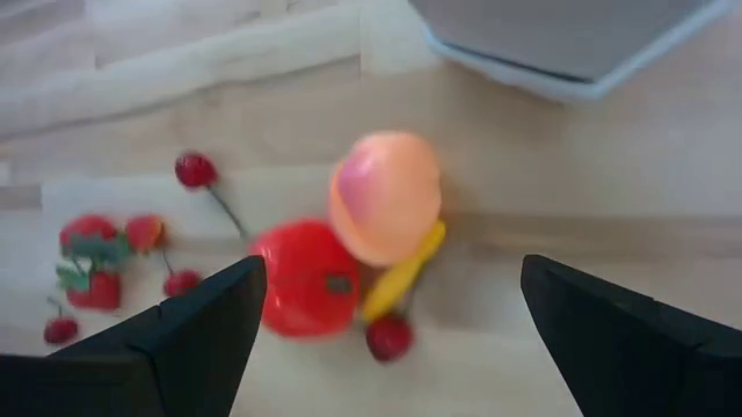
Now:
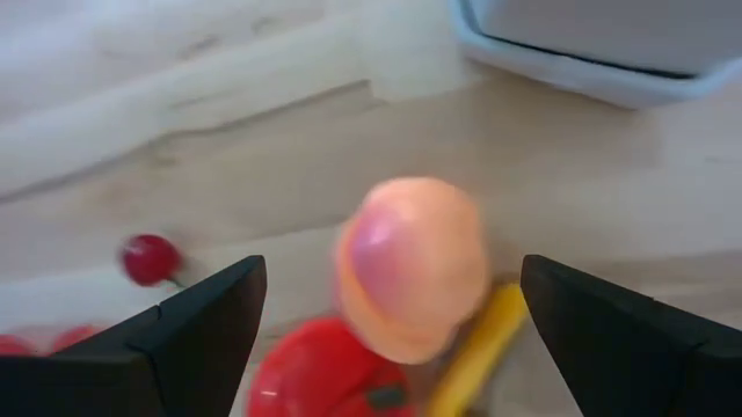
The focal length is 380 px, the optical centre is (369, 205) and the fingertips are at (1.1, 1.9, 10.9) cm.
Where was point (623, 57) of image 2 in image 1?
[537, 63]
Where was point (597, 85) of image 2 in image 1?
[523, 82]
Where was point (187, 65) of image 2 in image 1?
[236, 32]
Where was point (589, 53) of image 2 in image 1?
[515, 58]
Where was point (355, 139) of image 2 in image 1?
[348, 99]
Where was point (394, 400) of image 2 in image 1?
[343, 288]
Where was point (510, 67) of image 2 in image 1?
[463, 64]
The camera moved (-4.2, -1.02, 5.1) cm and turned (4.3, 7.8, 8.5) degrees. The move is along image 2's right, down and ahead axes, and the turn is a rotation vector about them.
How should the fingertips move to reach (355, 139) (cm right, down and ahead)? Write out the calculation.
Match in image 1: (348, 99)
Lens distortion: small
Without the rotation = (348, 99) rotated by (-4.3, -7.8, -8.5) degrees = (283, 135)
Parallax in x = 283 - 355 = -72 px
Pixels from centre = 283 - 369 = -86 px
Depth = (focal length * move right - pixels from centre * move ahead) / parallax = (380 * (-4.2) - (-86) * 5.1) / (-72) = (-1596 - (-438.6)) / (-72) = -1157.4 / (-72) = 16.1 cm
Right of the camera = (x - centre x) * depth / focal length = (355 - 369) * 16.1 / 380 = -0.6 cm
Down from the camera = (y - centre y) * depth / focal length = (139 - 205) * 16.1 / 380 = -2.8 cm
From the fingertips = (right, down, depth) - fingertips = (-0.6, -2.8, 16.1) - (1.1, 1.9, 10.9) = (-1.7, -4.7, 5.2) cm
Between the fingers? no
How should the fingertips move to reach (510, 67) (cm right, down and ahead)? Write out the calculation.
Match in image 1: (463, 64)
Lens distortion: small
Without the rotation = (463, 64) rotated by (-4.3, -7.8, -8.5) degrees = (389, 90)
Parallax in x = 389 - 510 = -121 px
Pixels from centre = 389 - 369 = 20 px
Depth = (focal length * move right - pixels from centre * move ahead) / parallax = (380 * (-4.2) - 20 * 5.1) / (-121) = (-1596 - 102) / (-121) = -1698 / (-121) = 14.0 cm
Right of the camera = (x - centre x) * depth / focal length = (510 - 369) * 14.0 / 380 = 5.2 cm
Down from the camera = (y - centre y) * depth / focal length = (67 - 205) * 14.0 / 380 = -5.1 cm
From the fingertips = (right, down, depth) - fingertips = (5.2, -5.1, 14.0) - (1.1, 1.9, 10.9) = (4.1, -7.0, 3.1) cm
Between the fingers? no
